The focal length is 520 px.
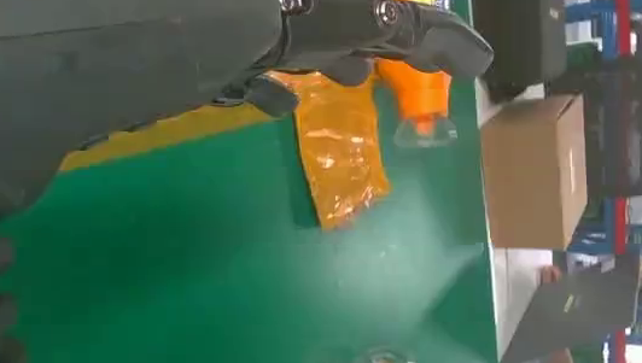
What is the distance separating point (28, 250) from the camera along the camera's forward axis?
24.3 centimetres

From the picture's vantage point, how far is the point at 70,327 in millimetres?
256

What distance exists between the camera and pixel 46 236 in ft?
0.820

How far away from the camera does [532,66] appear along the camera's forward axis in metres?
0.759

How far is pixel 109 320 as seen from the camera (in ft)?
0.892

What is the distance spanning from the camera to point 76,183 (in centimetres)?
26.4

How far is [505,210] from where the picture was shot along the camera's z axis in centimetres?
77.7

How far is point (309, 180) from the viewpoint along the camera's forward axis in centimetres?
40.8

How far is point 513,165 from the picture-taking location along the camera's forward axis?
758mm
